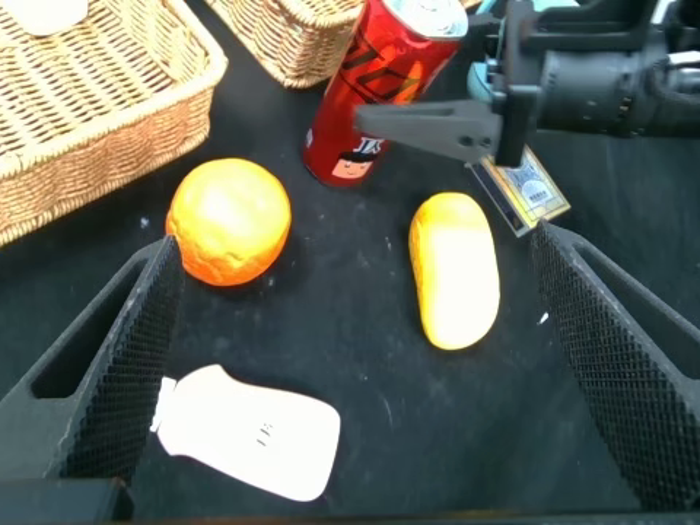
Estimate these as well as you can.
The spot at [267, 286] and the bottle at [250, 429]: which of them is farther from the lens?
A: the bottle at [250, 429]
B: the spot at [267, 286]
B: the spot at [267, 286]
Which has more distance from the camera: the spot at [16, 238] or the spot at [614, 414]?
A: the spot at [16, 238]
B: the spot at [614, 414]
A: the spot at [16, 238]
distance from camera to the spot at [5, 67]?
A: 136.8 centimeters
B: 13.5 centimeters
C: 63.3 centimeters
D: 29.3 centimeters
D: 29.3 centimeters
